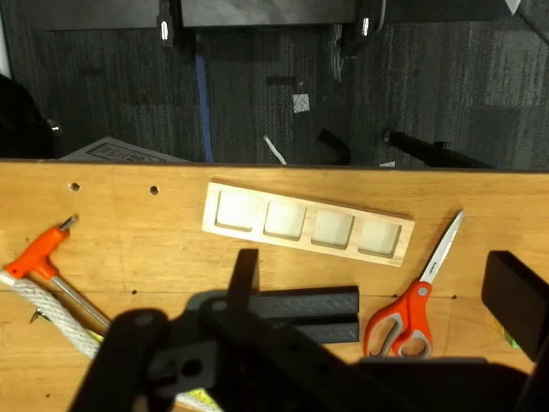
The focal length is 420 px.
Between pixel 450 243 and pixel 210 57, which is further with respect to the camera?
pixel 210 57

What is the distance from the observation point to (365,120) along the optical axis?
1.320 metres

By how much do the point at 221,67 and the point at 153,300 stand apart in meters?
0.962

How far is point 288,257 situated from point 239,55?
3.168 feet

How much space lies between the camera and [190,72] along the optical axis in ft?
4.245

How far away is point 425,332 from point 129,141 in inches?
44.90

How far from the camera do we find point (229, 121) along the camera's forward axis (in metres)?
1.332

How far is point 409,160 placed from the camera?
1352mm

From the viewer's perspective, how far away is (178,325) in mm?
115

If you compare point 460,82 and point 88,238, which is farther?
point 460,82

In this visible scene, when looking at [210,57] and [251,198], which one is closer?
[251,198]

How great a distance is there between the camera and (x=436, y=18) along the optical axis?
51.6cm

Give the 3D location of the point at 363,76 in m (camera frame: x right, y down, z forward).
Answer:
(0.273, -0.396, 1.284)

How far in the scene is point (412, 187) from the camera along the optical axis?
0.434 meters

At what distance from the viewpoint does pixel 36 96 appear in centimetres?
132.8

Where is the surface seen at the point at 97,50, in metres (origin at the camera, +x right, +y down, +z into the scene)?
(-0.522, -0.461, 1.284)

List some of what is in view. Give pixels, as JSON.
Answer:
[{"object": "green block", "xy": [510, 340]}]

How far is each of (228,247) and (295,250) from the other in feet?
0.238
